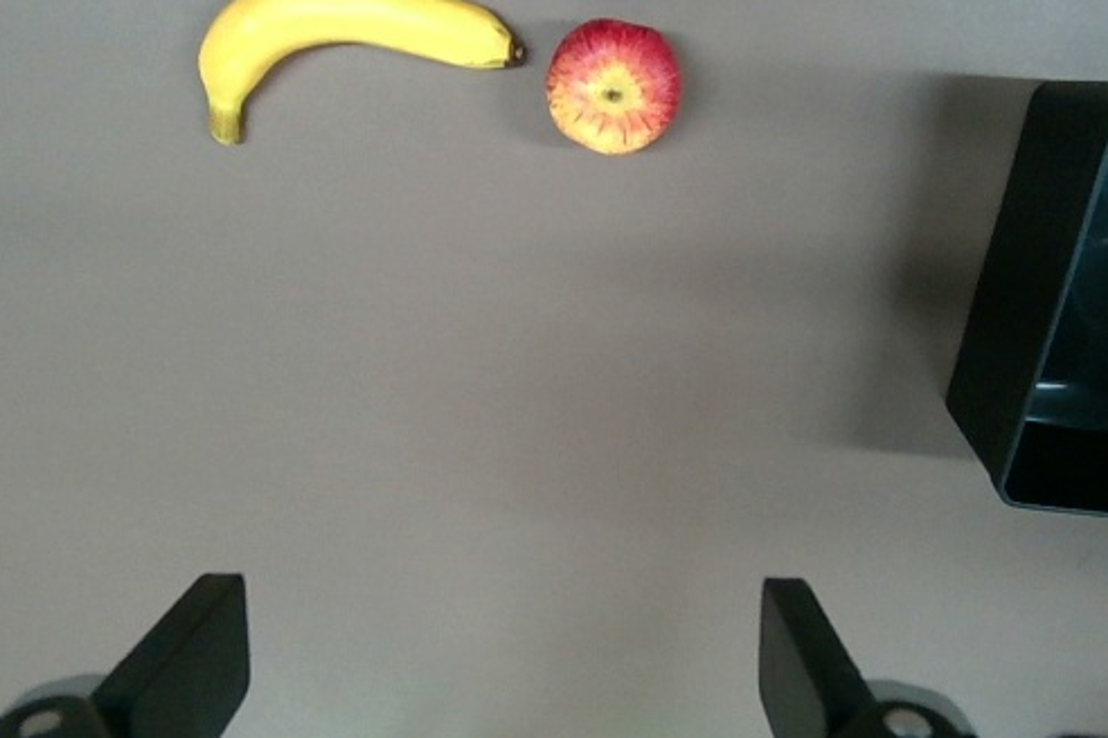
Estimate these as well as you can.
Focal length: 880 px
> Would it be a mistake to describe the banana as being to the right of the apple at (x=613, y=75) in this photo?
yes
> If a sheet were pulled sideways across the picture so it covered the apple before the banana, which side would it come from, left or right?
right
